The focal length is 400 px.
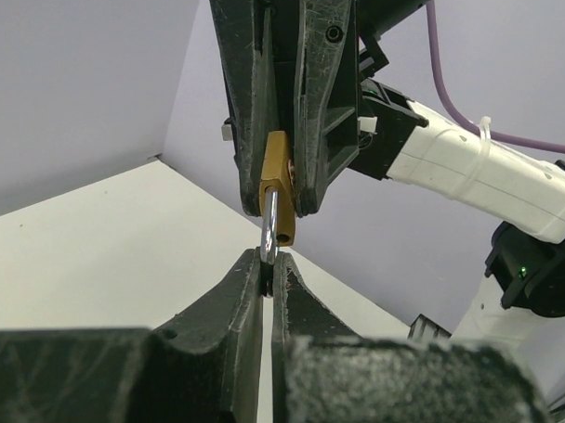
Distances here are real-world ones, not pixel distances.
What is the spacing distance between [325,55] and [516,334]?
0.40 m

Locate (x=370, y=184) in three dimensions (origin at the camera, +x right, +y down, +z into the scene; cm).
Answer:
(17.7, -5.5, 81.4)

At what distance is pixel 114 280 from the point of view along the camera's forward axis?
0.66 meters

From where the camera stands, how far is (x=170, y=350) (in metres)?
0.04

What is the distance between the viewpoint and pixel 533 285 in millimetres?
376

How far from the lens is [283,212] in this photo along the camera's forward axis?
152 millimetres

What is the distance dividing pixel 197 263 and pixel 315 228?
28.5cm

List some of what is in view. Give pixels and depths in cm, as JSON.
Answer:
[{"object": "steel shackle", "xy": [269, 235], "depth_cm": 13.7}]

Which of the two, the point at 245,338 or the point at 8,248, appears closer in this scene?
the point at 245,338

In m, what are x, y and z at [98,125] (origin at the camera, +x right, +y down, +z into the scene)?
(-0.366, -0.171, 0.803)

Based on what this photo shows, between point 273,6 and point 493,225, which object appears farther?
point 493,225

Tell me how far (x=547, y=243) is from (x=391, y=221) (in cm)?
44.4

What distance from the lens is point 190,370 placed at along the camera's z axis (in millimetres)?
45

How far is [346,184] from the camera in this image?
838 millimetres

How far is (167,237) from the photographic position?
2.574 ft

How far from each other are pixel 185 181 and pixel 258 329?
89.7 cm

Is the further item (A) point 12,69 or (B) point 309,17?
(A) point 12,69

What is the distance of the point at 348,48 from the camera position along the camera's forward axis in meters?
0.19
